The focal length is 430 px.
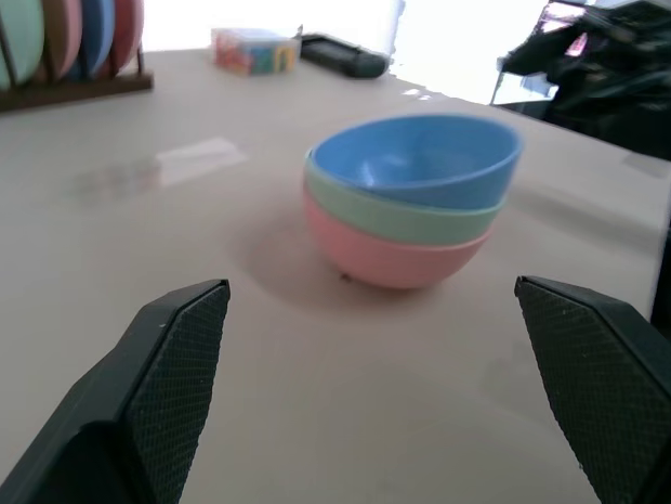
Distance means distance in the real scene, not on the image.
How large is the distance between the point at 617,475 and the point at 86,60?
607 millimetres

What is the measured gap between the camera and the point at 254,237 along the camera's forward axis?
31.9 centimetres

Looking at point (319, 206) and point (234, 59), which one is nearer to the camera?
point (319, 206)

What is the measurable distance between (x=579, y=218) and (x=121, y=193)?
43.0 cm

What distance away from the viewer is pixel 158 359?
6.5 centimetres

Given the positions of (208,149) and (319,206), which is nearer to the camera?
(319,206)

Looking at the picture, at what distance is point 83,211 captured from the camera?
32.3cm

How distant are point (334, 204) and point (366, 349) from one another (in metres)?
0.09

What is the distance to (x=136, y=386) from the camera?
61 millimetres

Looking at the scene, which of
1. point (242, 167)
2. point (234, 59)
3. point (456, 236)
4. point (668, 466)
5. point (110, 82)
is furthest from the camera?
point (234, 59)

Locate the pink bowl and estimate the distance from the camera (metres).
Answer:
(392, 259), 0.254 metres

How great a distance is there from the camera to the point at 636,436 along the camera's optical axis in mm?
62

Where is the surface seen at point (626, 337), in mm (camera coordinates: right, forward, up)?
(46, 67, -14)

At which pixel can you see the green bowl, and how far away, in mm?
[397, 216], 235 mm

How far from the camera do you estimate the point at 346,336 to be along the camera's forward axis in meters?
0.25

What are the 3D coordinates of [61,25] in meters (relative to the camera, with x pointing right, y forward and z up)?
(-0.290, 0.450, 0.240)

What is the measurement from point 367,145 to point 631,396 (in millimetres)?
287

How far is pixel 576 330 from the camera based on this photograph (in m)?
0.08

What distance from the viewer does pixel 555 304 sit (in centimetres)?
8.5
